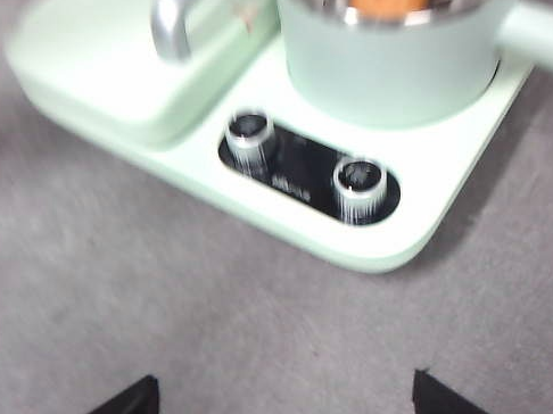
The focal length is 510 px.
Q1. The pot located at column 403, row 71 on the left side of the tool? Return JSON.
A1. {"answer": false}

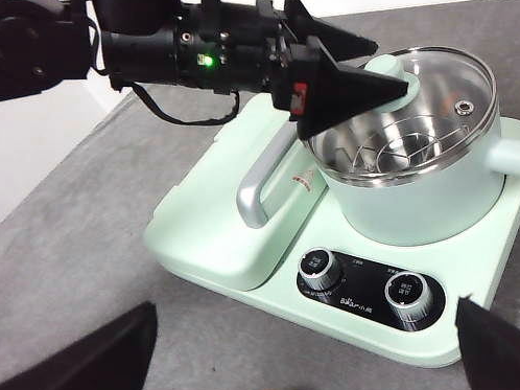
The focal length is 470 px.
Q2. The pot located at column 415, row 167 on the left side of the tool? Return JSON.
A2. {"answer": false}

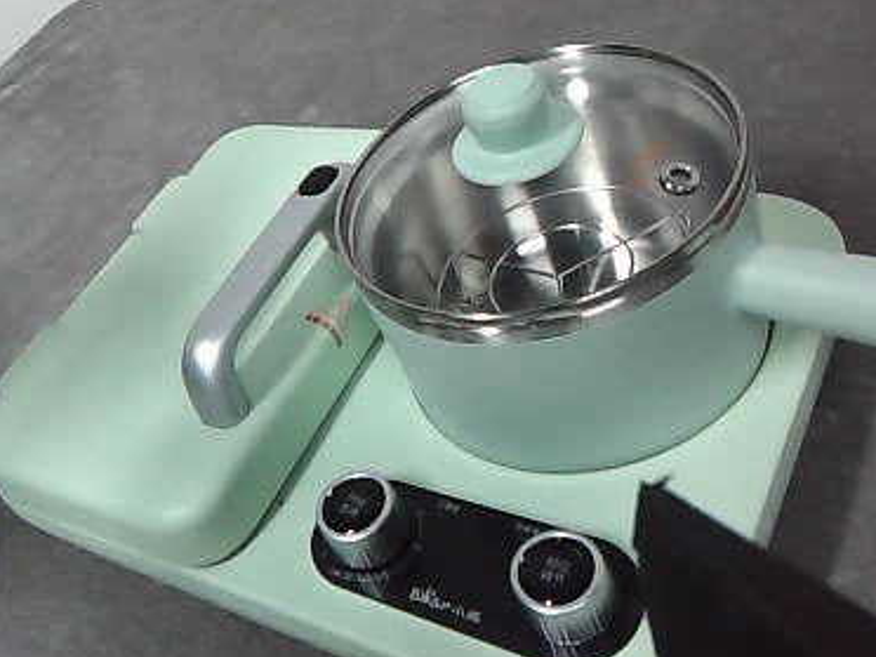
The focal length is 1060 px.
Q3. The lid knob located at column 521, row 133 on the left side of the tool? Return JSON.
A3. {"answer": false}

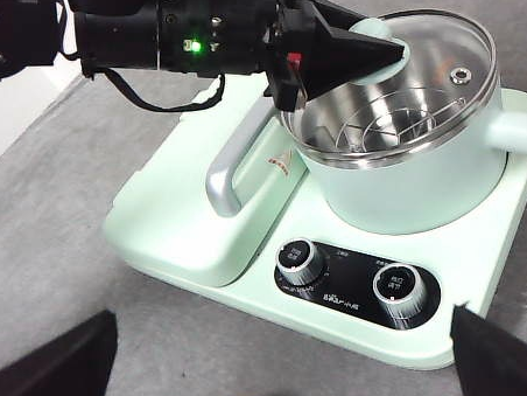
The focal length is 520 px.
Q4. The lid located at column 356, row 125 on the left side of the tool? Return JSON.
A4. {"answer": false}

